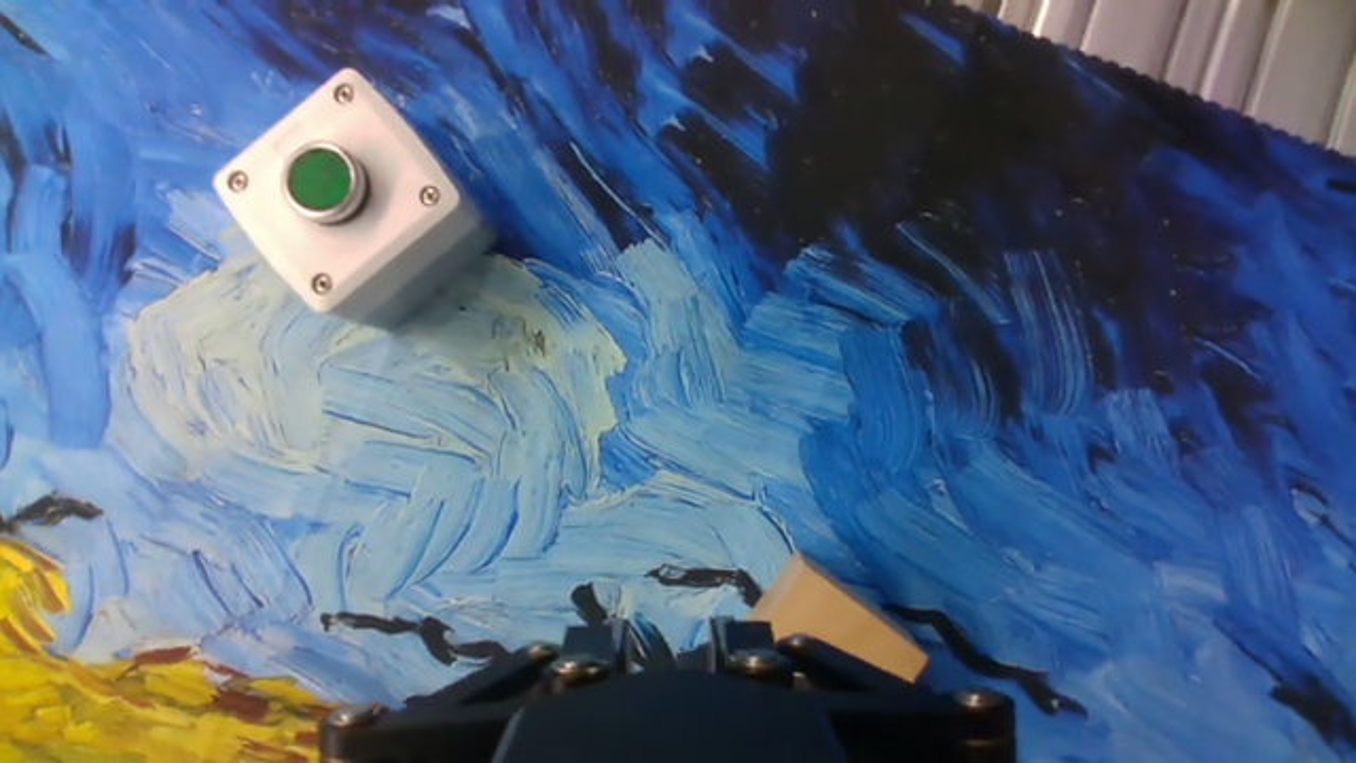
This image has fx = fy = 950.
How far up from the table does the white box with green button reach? 3.3 inches
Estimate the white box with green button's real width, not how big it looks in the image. 2.9 inches
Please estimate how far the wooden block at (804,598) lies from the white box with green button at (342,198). 9.0 inches
